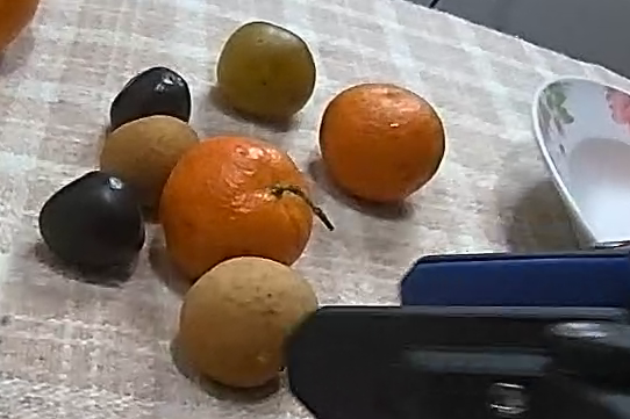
Operator: How wide do my fingers need to spread to hold the green fruit near column 265, row 69 in centimetres? Digits only.
Robot: 3.2
Operator: Quick one: depth of the green fruit near column 265, row 69 in centimetres? Digits only.
Robot: 21.8
